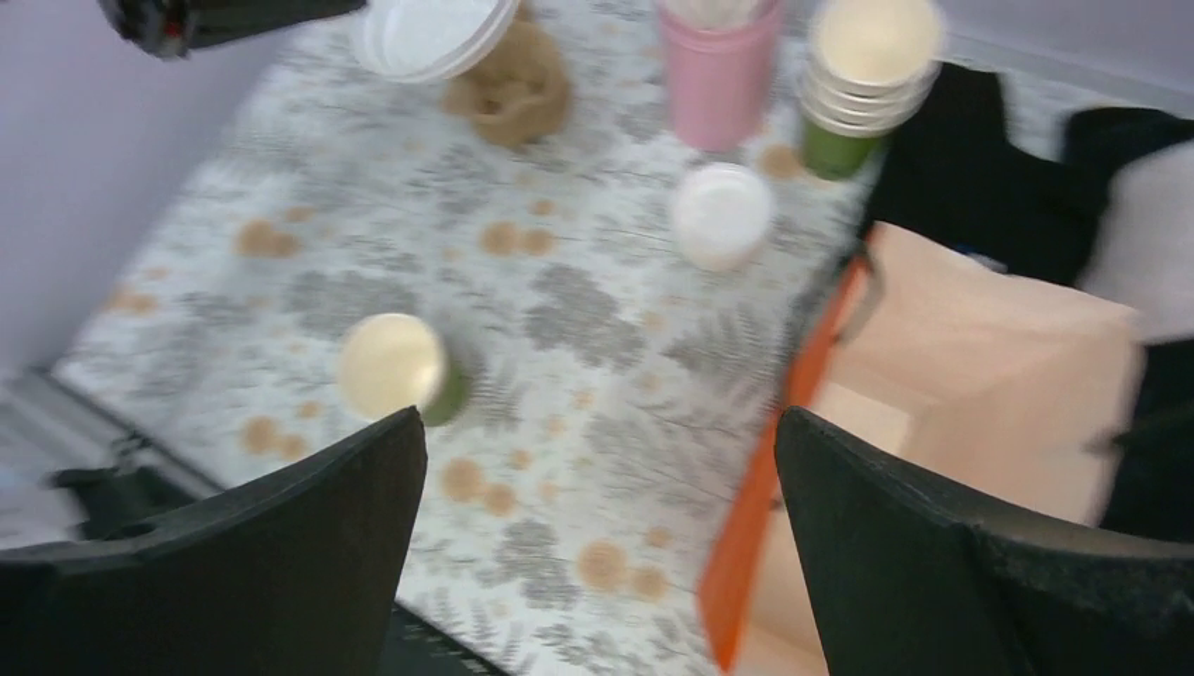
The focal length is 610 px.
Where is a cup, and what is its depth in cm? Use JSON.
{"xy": [718, 59], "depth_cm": 49.0}
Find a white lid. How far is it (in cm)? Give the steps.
Location: (723, 203)
Edges: (723, 164), (723, 271)
Size in the image = 271 - 164 = 107 px
Real size ≈ 9.7 cm
Depth = focal length · real size / size in the image = 610 · 9.7 / 107 = 55.3 cm
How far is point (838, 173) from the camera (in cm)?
55.4
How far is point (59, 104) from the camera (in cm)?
59.5
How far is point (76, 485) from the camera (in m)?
0.453
